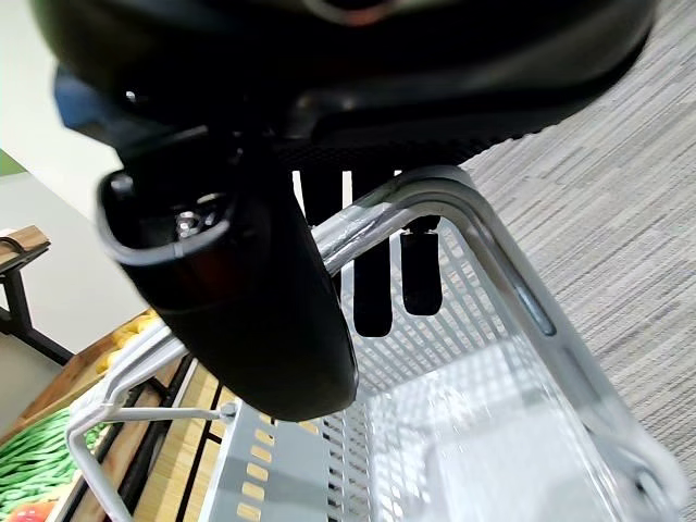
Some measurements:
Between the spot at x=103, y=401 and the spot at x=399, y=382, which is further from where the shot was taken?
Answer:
spot at x=399, y=382
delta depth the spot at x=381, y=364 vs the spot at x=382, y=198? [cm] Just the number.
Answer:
30.4
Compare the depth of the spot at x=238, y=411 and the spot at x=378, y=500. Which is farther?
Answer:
spot at x=378, y=500
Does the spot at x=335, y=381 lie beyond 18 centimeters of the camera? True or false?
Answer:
false
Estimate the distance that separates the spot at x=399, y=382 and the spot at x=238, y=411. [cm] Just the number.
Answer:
19.7
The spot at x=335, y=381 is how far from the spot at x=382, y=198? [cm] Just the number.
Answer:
5.0
